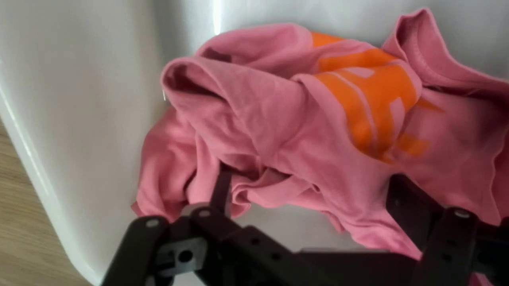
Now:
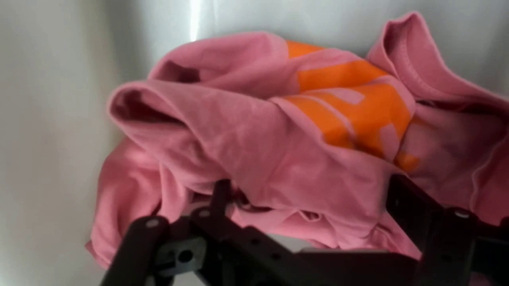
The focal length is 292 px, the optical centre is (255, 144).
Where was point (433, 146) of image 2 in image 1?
[437, 128]
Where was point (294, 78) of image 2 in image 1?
[316, 64]
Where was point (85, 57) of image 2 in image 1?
[135, 44]
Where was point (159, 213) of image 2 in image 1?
[193, 181]
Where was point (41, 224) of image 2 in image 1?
[98, 184]
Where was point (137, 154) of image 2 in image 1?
[174, 129]
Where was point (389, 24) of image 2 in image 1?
[402, 18]
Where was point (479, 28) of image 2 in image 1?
[484, 23]
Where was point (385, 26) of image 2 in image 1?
[398, 20]
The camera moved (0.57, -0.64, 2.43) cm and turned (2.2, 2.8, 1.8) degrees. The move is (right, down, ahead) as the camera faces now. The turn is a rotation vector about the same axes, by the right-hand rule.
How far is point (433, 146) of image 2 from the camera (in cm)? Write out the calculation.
Match in image 1: (437, 128)
Lens distortion: small
With the camera's turn undone = (437, 128) rotated by (-2.2, -2.8, -1.8) degrees = (417, 134)
Disparity in x = 417 - 433 = -16 px
Pixels from centre = 417 - 255 = 162 px
Depth = (focal length * move right - pixels from centre * move ahead) / disparity = (292 * 0.57 - 162 * 2.43) / (-16) = (166.44 - 393.66) / (-16) = -227.22 / (-16) = 14.2 cm
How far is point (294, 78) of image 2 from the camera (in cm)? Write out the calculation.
Match in image 1: (316, 64)
Lens distortion: small
With the camera's turn undone = (316, 64) rotated by (-2.2, -2.8, -1.8) degrees = (298, 75)
Disparity in x = 298 - 294 = 4 px, too small to triangulate
Estimated depth ≈ 14.8 cm
